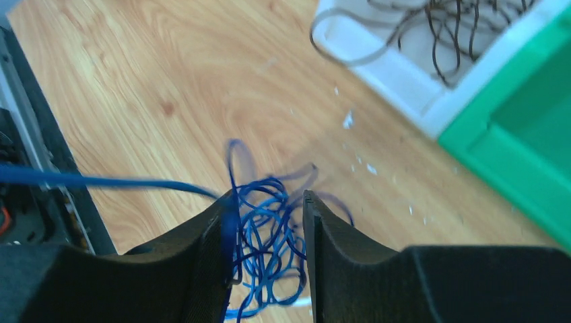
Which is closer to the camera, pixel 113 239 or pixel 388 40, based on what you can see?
pixel 388 40

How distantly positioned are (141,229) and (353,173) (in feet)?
0.624

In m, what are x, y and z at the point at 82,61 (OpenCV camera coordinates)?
(-0.239, -0.117, 0.343)

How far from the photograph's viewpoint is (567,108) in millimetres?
182

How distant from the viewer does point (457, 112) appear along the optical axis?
16.0 centimetres

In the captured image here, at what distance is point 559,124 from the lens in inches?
7.14

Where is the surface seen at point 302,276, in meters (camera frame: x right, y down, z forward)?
(0.014, 0.083, 0.205)

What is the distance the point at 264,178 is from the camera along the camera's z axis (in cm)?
23.3

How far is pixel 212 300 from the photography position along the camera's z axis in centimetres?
9.0

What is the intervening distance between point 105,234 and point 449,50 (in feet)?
1.094

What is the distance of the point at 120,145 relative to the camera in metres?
0.290

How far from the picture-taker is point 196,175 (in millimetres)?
254

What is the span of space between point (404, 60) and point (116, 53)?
12.26 inches

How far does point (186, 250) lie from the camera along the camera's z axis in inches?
2.81

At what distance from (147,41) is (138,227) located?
20.2 centimetres

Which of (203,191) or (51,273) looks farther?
(203,191)

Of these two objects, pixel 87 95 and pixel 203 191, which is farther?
pixel 87 95

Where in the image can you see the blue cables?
(265, 242)
